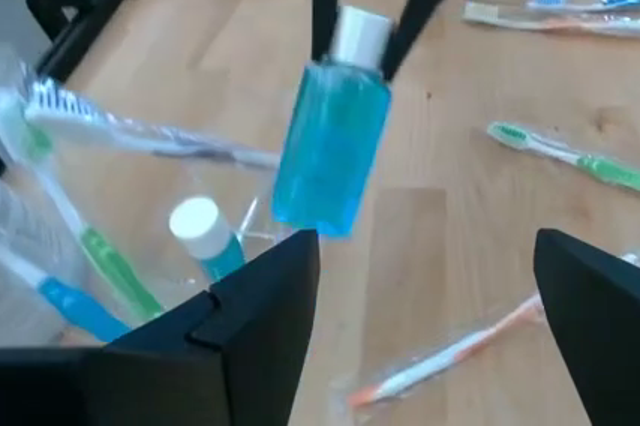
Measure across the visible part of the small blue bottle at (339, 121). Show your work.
Physical span ~ 3.4 cm
Opposite edges: (294, 109), (379, 133)
Span in pixels = sqrt((379 - 294)**2 + (133 - 109)**2) = 88 px
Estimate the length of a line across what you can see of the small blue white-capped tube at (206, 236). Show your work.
Physical span ~ 2.1 cm
Opposite edges: (187, 250), (227, 223)
Span in pixels = sqrt((227 - 187)**2 + (250 - 223)**2) = 48 px
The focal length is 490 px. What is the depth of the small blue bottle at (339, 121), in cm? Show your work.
Depth = focal length * physical span / span in pixels = 490 * 3.4 / 88 = 18.9 cm
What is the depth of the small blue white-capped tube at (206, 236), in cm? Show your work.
Depth = focal length * physical span / span in pixels = 490 * 2.1 / 48 = 21.4 cm
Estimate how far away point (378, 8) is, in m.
0.476
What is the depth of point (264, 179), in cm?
35.6
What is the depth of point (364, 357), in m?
0.269
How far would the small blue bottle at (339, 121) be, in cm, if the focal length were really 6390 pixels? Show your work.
Depth = focal length * physical span / span in pixels = 6390 * 3.4 / 88 = 246.9 cm
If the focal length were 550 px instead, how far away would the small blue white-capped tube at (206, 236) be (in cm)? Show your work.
Depth = focal length * physical span / span in pixels = 550 * 2.1 / 48 = 24.1 cm
